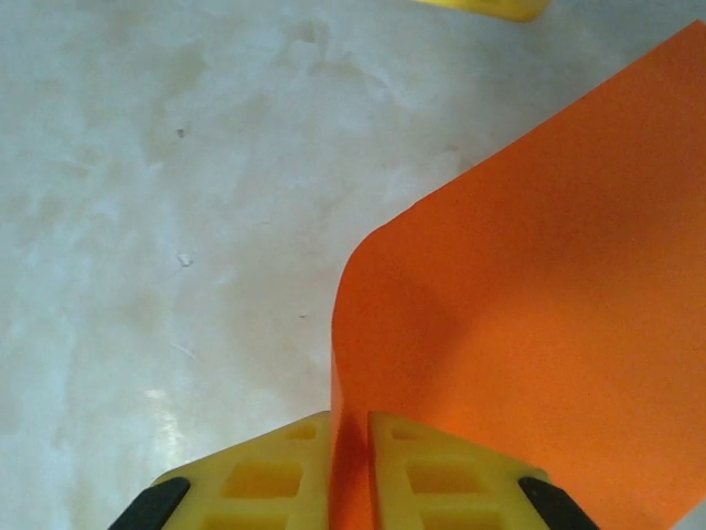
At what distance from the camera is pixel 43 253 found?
16.0 centimetres

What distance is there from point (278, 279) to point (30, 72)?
0.553 feet

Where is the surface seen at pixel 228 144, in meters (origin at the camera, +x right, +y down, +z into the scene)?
(-0.048, -0.049, 0.168)

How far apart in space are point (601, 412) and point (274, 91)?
15.8 cm

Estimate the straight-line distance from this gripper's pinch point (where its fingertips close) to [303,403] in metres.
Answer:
0.04

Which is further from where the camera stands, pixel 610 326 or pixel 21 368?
pixel 21 368

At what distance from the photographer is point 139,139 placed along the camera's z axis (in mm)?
175

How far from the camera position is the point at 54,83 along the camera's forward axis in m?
0.20

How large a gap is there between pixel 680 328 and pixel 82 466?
0.17 m

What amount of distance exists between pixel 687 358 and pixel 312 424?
0.315 ft

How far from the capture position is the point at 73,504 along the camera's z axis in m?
0.12

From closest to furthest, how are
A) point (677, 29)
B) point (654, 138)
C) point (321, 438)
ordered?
point (321, 438) < point (654, 138) < point (677, 29)

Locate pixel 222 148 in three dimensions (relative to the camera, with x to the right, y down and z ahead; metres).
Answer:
(-0.051, -0.047, 0.167)

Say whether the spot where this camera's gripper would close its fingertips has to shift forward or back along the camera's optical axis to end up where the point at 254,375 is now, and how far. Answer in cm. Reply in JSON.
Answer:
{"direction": "forward", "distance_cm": 3.8}

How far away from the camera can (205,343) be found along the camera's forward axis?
13.8 cm

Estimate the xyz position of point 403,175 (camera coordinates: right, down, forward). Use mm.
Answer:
(17, -33, 151)

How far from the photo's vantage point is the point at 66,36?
0.678ft

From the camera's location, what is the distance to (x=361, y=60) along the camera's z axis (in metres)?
0.17

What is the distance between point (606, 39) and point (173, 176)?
17.2 centimetres

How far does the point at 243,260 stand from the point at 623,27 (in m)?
0.17

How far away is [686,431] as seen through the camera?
10.3 centimetres

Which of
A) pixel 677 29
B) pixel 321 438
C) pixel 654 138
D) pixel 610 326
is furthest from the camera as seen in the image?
pixel 677 29

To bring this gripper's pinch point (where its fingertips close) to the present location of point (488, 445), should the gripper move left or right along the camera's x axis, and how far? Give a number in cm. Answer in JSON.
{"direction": "right", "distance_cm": 3.3}

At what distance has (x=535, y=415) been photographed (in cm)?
10.9

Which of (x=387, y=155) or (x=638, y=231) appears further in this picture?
(x=387, y=155)

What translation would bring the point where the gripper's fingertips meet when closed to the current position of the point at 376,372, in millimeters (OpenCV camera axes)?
(6, -7, 26)

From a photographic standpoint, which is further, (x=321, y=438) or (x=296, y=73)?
(x=296, y=73)
